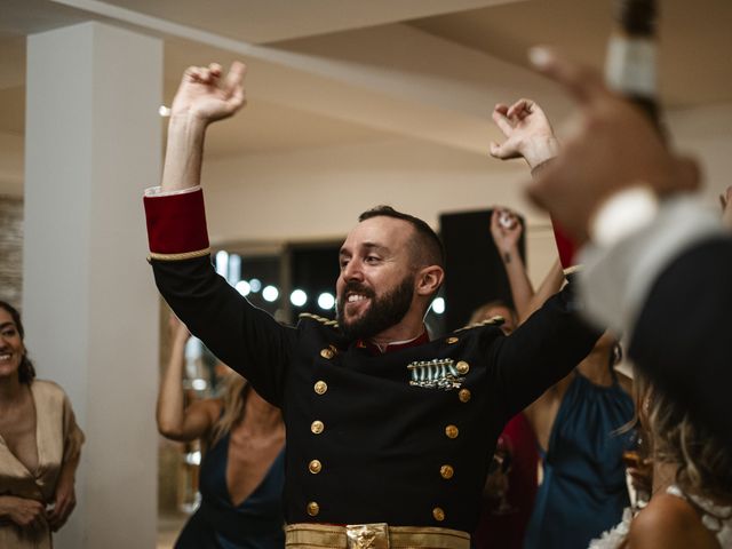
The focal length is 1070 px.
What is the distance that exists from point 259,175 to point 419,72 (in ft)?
11.1

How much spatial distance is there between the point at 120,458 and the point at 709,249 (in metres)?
3.39

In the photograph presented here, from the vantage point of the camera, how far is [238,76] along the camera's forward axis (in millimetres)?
1938

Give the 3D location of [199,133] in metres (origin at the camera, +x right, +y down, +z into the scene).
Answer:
(-0.30, -0.25, 1.92)

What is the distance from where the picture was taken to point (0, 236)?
15.1 ft

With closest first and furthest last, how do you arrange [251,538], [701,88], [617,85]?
[617,85] < [251,538] < [701,88]

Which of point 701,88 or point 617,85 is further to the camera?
point 701,88

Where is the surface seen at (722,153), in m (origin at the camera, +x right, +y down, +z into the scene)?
(2.35, -0.80, 7.07)

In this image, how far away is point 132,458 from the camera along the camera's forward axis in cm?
398

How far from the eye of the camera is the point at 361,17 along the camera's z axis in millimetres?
4250

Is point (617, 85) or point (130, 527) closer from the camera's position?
point (617, 85)

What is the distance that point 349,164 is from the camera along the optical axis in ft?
27.3

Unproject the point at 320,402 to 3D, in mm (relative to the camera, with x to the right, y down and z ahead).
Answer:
(-91, 256, 2150)

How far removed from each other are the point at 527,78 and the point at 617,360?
2.64m

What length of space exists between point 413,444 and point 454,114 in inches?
157

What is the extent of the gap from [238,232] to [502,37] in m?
3.61

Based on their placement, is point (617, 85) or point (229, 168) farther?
point (229, 168)

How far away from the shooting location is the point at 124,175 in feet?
13.2

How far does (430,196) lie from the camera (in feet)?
26.5

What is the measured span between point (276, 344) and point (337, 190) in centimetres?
615

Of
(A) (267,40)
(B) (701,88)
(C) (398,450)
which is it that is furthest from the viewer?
(B) (701,88)

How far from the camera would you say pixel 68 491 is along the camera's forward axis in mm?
3574

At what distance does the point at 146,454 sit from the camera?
4.04m
